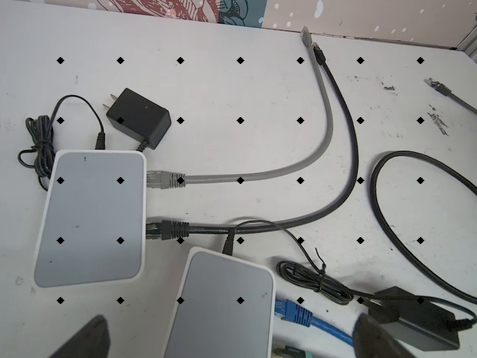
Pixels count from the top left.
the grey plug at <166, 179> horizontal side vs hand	Left.
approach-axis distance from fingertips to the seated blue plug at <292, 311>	0.066 meters.
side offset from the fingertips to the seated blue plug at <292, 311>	0.050 meters to the right.
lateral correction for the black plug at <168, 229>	Left.
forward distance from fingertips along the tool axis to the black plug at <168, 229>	0.102 meters.
